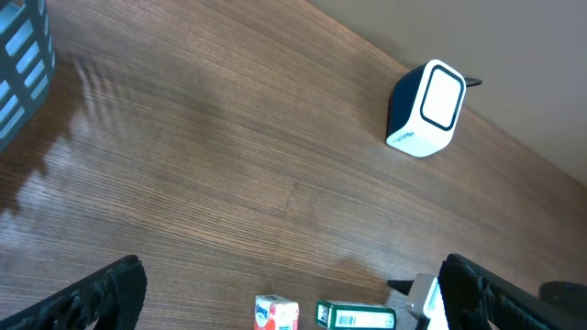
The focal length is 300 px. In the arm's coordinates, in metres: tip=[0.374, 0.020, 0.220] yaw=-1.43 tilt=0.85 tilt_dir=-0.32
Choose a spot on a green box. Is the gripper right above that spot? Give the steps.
Green box: at (341, 315)
Spot straight below the gripper: (186, 256)
Gap right in the image ≈ 0.162 m
Gap up in the image ≈ -0.061 m
Image right, in the arm's axes = (cos(yaw), sin(yaw)) = (cos(-1.43), sin(-1.43)) = (0.140, -0.990)
Image up, in the arm's axes = (-sin(yaw), cos(yaw)) = (0.990, 0.140)
Move = gap right × image right + gap up × image up = 0.162 × (0.140, -0.990) + (-0.061) × (0.990, 0.140) = (-0.038, -0.169) m
New position = tip + move = (0.374, 0.020) + (-0.038, -0.169) = (0.336, -0.149) m
Length of the move = √((-0.038)² + (-0.169)²) = 0.173 m
Lined up (within 0.02 m)? 0.173 ≥ 0.02, so no
